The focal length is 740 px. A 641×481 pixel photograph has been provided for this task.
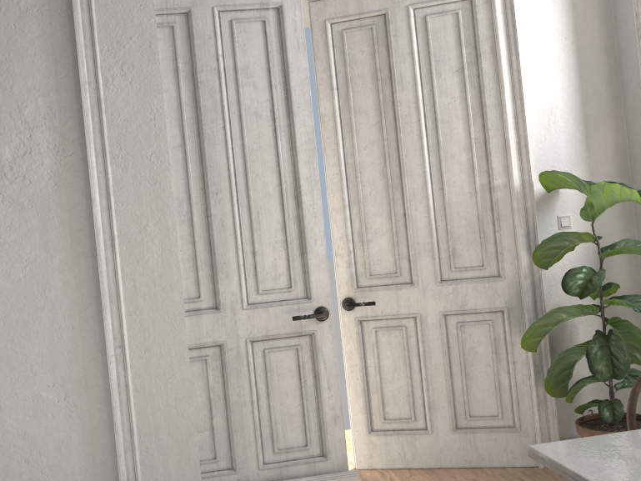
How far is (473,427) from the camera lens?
4279 millimetres

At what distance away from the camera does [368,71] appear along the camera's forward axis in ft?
14.3

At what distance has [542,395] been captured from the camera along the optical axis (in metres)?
4.18

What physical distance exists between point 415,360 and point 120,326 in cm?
170

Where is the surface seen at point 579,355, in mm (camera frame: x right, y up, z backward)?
(1364, -606, -3967)

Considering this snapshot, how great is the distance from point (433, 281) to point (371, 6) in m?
1.64

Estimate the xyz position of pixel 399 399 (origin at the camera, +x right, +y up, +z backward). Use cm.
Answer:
(46, -93, -437)

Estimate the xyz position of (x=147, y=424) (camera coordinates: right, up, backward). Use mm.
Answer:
(-898, -954, -3796)

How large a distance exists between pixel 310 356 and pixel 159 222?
1.08 m

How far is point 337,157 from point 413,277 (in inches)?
32.9

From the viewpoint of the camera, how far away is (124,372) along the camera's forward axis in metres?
3.77

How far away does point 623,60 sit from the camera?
13.9ft

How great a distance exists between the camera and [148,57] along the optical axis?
3.82 meters

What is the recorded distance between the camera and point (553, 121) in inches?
166

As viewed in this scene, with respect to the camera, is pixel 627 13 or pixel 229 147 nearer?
pixel 229 147

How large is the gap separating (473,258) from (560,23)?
55.8 inches

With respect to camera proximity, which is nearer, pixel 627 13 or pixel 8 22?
pixel 8 22

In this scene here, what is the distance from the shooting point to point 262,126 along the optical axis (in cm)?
397

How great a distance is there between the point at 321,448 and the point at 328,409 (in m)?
0.21

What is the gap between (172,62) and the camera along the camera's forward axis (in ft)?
12.7

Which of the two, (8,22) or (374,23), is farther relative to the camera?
(374,23)
